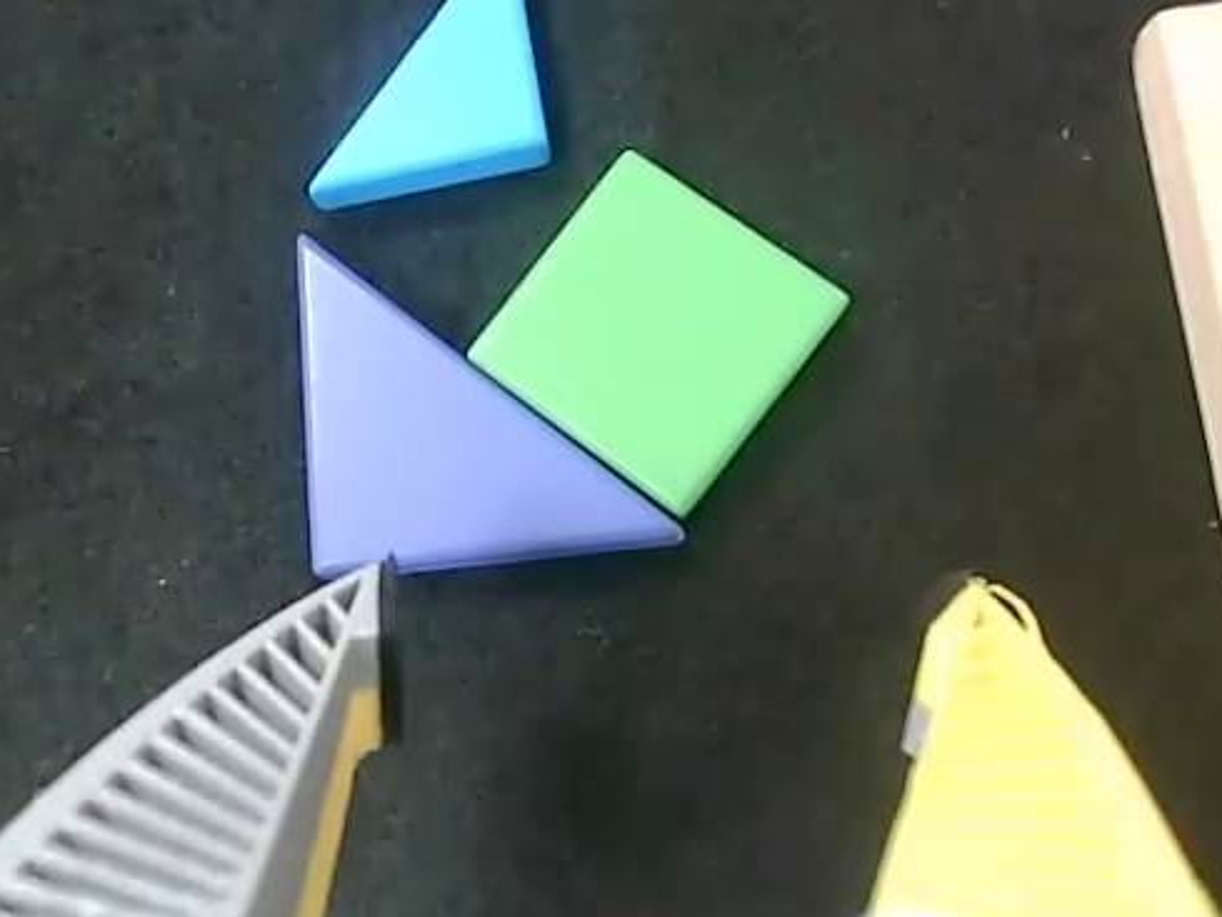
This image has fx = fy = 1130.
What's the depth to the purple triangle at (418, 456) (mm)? The depth is 142 mm.
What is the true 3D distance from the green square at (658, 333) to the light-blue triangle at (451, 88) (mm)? Around 45 mm.
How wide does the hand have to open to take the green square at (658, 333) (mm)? I'd say 34 mm.
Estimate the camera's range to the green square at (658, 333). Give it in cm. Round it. 14 cm or so.
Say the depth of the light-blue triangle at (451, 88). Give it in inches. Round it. Maybe 6 in.
